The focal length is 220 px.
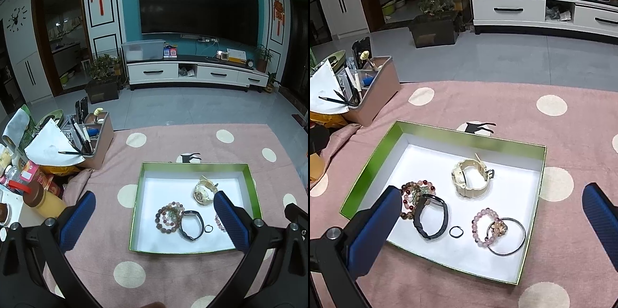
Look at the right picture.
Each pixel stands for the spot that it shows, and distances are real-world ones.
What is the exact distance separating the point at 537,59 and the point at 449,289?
146.1 cm

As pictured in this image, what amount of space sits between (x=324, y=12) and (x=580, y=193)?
133.56 inches

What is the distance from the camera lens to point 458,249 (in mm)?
312

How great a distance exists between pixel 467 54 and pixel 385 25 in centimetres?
162.3

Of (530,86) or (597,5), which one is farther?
(597,5)

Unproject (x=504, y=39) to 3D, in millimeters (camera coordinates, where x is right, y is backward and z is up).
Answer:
(319, -1584, 940)

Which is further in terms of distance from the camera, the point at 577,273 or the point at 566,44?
the point at 566,44

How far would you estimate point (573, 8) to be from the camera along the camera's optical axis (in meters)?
1.25

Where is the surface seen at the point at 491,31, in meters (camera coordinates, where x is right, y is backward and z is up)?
(0.214, -1.650, 1.052)

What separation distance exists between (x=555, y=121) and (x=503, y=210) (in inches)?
8.92

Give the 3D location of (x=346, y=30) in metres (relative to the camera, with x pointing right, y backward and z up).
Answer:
(-1.657, -2.261, 1.552)

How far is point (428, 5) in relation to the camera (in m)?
1.58

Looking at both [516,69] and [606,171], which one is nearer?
[606,171]

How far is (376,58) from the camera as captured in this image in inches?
20.95

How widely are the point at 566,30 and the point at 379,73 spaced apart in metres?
1.63

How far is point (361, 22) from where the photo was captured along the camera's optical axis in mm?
2131

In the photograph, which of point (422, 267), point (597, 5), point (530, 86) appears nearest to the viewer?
point (422, 267)

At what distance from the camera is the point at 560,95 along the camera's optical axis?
47.3cm

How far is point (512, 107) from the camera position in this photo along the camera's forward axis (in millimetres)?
473

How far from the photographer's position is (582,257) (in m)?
0.27

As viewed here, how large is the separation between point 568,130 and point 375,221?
416 mm

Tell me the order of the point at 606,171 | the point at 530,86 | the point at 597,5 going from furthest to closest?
the point at 597,5
the point at 530,86
the point at 606,171

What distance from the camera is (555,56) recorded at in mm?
1341
